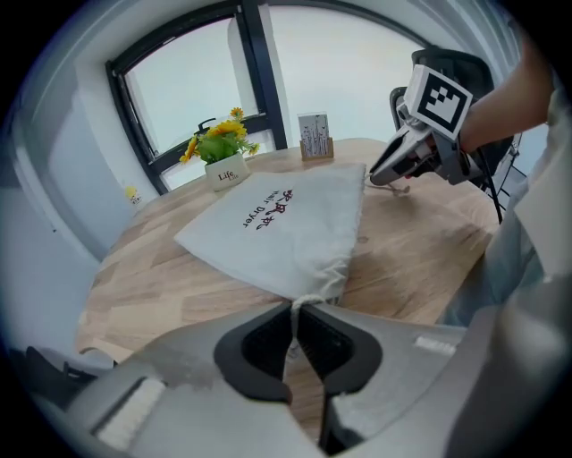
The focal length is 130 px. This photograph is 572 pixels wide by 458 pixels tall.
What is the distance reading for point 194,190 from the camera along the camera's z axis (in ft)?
1.400

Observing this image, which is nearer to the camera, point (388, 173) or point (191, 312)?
point (191, 312)

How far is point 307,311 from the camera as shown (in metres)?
0.081

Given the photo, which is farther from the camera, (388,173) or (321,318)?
(388,173)

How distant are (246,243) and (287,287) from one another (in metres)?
0.081

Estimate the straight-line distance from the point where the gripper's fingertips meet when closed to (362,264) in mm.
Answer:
75

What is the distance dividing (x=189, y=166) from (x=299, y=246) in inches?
41.08

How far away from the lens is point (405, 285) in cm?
10.3

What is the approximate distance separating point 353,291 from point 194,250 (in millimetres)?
223

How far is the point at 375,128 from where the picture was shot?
0.836 meters

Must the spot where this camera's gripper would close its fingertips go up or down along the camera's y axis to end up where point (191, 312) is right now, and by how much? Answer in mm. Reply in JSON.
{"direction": "down", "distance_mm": 39}

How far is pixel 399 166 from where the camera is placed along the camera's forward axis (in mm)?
153

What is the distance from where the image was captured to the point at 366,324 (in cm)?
6.2

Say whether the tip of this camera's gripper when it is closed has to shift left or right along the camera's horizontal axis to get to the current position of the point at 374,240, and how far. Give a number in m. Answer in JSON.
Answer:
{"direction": "right", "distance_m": 0.096}

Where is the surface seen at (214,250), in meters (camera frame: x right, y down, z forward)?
(-0.109, 0.027, 0.180)

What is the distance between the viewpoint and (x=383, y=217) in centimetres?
17.0

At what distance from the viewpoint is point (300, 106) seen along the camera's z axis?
0.688 metres

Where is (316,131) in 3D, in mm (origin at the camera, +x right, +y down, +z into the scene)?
(86, -307, 355)

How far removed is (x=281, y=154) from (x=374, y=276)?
0.557m

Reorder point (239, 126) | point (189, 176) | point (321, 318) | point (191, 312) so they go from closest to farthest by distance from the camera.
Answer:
point (321, 318) → point (191, 312) → point (239, 126) → point (189, 176)

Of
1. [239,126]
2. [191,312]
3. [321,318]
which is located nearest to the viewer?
[321,318]

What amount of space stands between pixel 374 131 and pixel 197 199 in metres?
1.331

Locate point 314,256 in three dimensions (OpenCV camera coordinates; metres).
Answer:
(0.025, 0.025, 0.132)

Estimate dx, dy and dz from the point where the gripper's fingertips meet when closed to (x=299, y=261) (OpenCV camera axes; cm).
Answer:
(0.3, -2.3, 2.2)

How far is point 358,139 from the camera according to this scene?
1.882ft

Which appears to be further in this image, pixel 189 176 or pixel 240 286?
pixel 189 176

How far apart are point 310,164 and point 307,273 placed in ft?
1.130
